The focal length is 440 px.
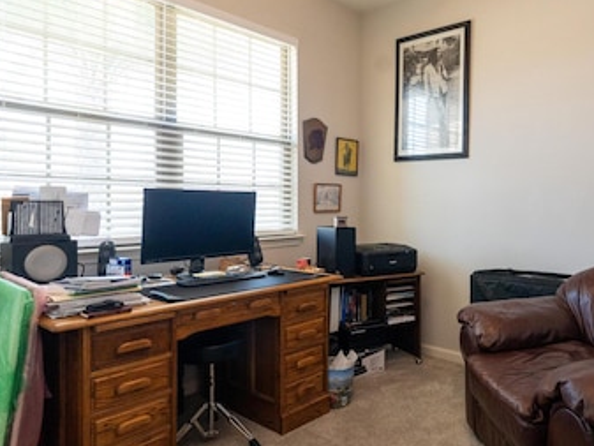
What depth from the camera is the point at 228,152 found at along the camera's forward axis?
319 centimetres

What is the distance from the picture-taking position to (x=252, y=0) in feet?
10.4

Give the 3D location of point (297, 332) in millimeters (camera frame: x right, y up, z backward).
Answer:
(34, -600, -2510)

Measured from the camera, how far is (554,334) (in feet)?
6.64

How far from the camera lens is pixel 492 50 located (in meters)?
2.92

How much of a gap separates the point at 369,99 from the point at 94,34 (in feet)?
6.70

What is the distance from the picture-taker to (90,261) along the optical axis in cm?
261

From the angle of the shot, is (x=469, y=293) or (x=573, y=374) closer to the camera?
(x=573, y=374)

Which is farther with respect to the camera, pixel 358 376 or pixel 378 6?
pixel 378 6

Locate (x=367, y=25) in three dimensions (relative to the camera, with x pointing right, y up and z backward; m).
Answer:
(0.65, 1.74, -3.81)

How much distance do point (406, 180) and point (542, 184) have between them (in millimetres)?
1138

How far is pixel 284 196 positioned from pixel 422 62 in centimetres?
153

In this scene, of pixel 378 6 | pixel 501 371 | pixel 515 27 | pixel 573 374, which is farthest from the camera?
pixel 378 6

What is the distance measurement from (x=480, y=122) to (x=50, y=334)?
277cm

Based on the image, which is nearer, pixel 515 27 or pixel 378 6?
pixel 515 27

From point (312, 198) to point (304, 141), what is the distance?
0.45m

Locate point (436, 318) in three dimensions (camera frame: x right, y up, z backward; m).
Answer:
(1.12, -0.75, -3.34)

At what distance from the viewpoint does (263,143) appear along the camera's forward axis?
3351 mm

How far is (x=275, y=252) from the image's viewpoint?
3.36 m

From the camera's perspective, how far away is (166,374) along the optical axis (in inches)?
80.4

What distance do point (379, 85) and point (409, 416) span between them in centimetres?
263

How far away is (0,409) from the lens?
1808 millimetres

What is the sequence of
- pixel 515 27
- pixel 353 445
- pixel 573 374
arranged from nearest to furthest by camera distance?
1. pixel 573 374
2. pixel 353 445
3. pixel 515 27
